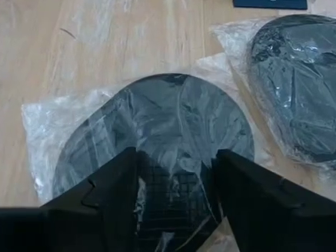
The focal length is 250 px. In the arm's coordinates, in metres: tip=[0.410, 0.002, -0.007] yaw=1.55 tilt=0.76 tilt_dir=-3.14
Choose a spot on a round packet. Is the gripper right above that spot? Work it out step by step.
Round packet: at (157, 141)
Where the gripper would land: (174, 157)
Error right in the image ≈ -0.007 m
Error up in the image ≈ 0.002 m
Image right, in the arm's axes = (cos(yaw), sin(yaw)) = (cos(1.55), sin(1.55)) = (0.021, 1.000)
Image up, in the arm's axes = (-sin(yaw), cos(yaw)) = (-1.000, 0.021)
Move = error right * image right + error up * image up = -0.007 * (0.021, 1.000) + 0.002 * (-1.000, 0.021) = (-0.002, -0.007) m
New position = tip + move = (0.410, 0.002) + (-0.002, -0.007) = (0.408, -0.005) m
Length of the move = sqrt((-0.002)^2 + (-0.007)^2) = 0.007 m
Lined up (within 0.02 m)? 0.007 < 0.02, so yes
